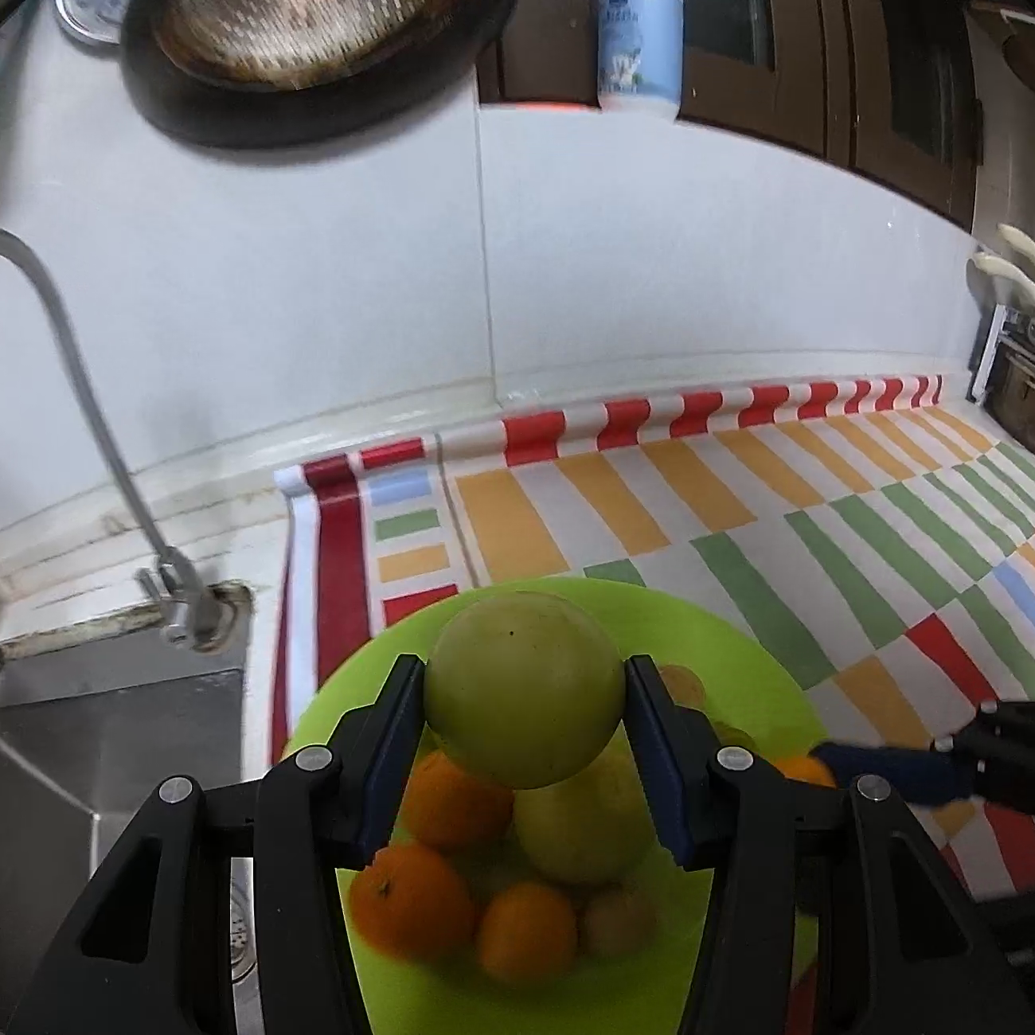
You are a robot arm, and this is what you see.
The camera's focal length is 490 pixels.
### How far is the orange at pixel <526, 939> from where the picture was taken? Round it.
11 cm.

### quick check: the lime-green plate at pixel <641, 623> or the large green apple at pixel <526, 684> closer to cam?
The large green apple.

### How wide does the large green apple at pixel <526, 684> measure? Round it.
4 cm.

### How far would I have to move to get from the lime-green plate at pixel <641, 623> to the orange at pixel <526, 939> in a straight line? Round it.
14 cm.

